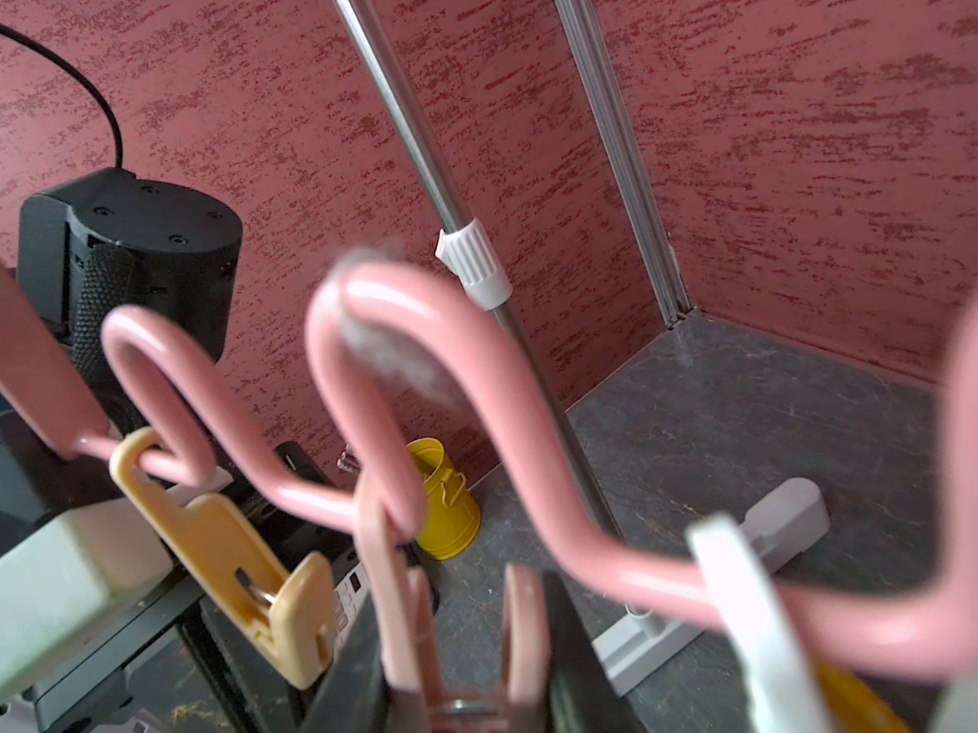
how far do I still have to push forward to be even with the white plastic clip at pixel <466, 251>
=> 22.9cm
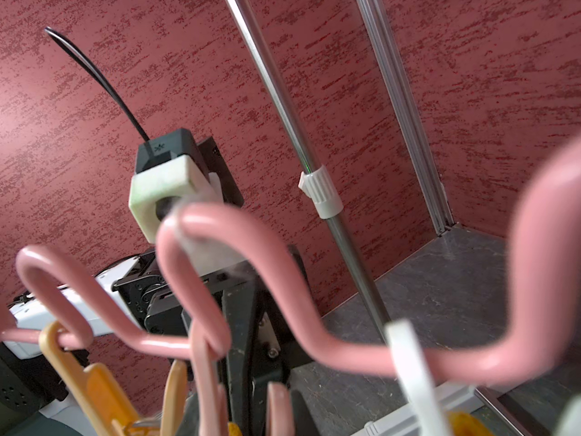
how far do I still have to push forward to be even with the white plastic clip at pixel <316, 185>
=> 24.7cm
